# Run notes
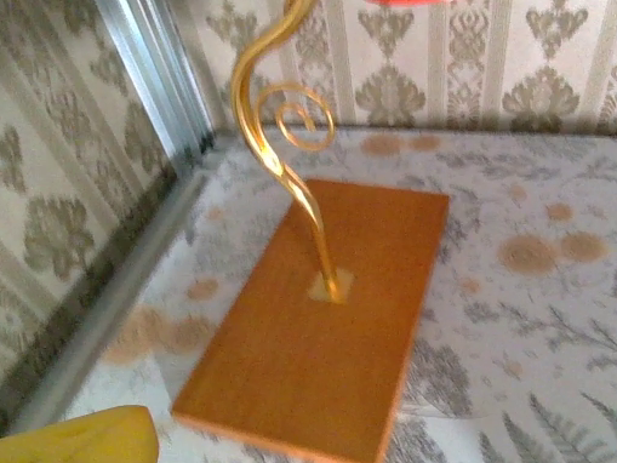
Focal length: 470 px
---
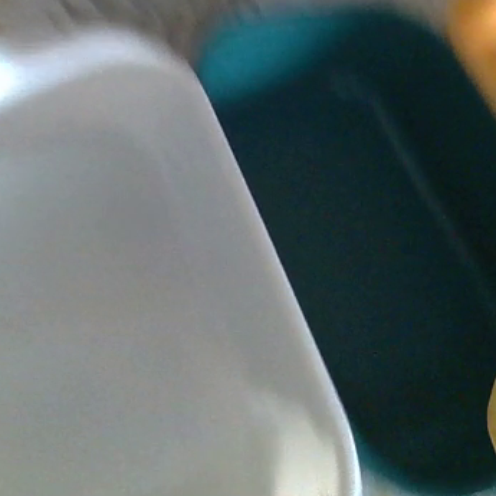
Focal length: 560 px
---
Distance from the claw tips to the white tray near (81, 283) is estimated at 18.7 cm.
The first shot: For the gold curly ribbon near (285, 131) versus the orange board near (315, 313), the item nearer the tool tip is the orange board.
